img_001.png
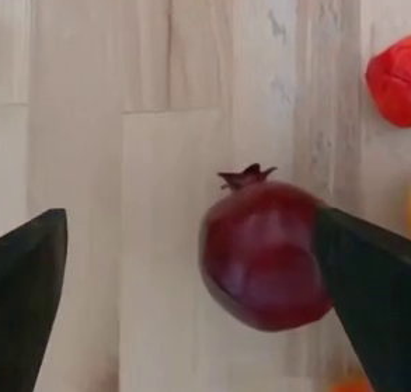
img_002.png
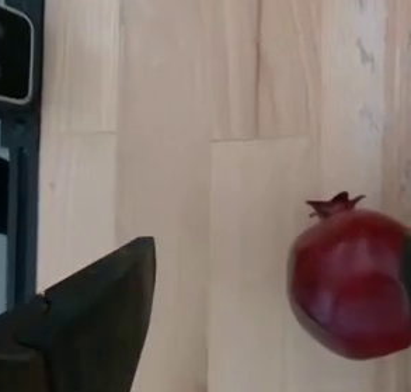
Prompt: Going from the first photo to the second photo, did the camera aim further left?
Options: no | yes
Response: yes

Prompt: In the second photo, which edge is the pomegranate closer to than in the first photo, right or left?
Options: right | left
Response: right

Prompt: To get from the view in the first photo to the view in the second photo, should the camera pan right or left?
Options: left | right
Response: left

